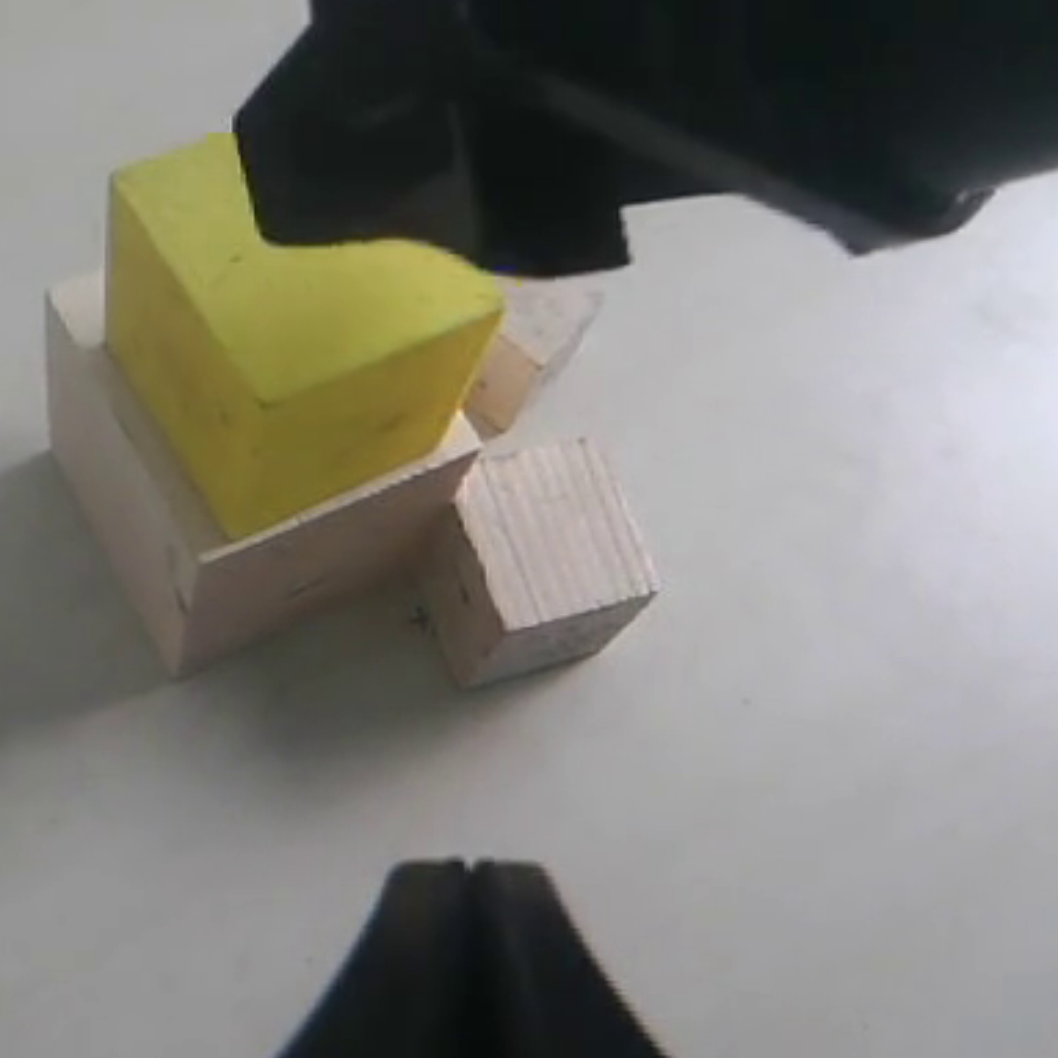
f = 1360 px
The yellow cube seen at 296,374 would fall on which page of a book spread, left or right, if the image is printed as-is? Left.
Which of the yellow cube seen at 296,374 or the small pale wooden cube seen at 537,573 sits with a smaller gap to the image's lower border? The small pale wooden cube.
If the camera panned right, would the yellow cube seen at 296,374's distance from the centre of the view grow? Yes.
